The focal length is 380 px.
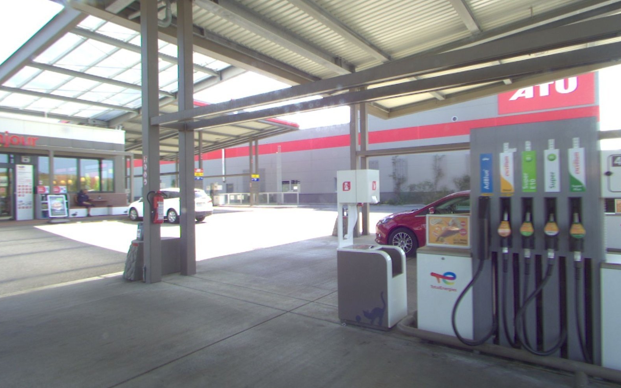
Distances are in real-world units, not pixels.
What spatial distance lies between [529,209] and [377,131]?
30403mm

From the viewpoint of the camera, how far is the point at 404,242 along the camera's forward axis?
8.42 metres

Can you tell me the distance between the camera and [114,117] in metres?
19.5

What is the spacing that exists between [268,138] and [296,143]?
3.71 m

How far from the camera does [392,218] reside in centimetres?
883

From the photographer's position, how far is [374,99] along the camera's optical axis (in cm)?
459

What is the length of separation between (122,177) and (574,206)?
21.3m

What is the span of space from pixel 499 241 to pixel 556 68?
5.30 ft

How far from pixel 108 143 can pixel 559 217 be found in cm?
2115

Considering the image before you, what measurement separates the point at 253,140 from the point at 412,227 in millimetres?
26709

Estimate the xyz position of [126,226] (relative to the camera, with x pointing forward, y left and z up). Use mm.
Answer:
(15136, 7304, -1240)

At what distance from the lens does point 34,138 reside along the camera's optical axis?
17113 millimetres

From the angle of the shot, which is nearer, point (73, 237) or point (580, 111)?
point (73, 237)

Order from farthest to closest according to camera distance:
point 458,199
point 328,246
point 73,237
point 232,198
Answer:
point 232,198
point 73,237
point 328,246
point 458,199

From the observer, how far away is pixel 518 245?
332cm

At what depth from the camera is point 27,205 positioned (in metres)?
16.9

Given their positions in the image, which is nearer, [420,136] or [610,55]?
[610,55]

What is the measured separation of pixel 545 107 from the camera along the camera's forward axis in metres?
26.1

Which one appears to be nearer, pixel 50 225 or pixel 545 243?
pixel 545 243

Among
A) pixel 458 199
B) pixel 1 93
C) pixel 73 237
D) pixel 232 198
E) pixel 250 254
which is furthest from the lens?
pixel 232 198

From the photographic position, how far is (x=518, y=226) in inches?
131

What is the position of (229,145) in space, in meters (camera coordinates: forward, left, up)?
(34.87, 7.36, 4.30)

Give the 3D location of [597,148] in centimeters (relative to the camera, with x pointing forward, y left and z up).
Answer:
(301, -222, 34)
